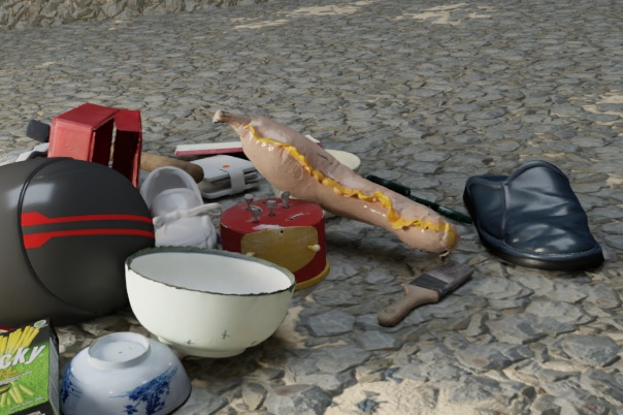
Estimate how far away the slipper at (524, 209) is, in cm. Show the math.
Opposite edges: (466, 181), (602, 262)
Real span across the line of sight ≈ 17.6 cm
Span in pixels = √((602 − 466)² + (262 − 181)²) = 158 px
Focal length ≈ 950 px
Depth = focal length × real span ÷ span in pixels = 950 × 17.6 ÷ 158 = 105.8 cm
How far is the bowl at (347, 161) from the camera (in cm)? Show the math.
Opposite edges: (301, 160), (328, 220)
Real span across the line of sight ≈ 8.1 cm
Span in pixels = √((328 − 301)² + (220 − 160)²) = 66 px
Depth = focal length × real span ÷ span in pixels = 950 × 8.1 ÷ 66 = 116.6 cm
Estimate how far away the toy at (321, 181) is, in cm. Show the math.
Opposite edges: (213, 119), (454, 247)
Real span across the line of sight ≈ 29.2 cm
Span in pixels = √((454 − 213)² + (247 − 119)²) = 273 px
Depth = focal length × real span ÷ span in pixels = 950 × 29.2 ÷ 273 = 101.6 cm
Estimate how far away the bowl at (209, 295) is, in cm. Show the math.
Opposite edges: (125, 287), (291, 303)
Real span across the line of sight ≈ 15.1 cm
Span in pixels = √((291 − 125)² + (303 − 287)²) = 167 px
Depth = focal length × real span ÷ span in pixels = 950 × 15.1 ÷ 167 = 85.9 cm
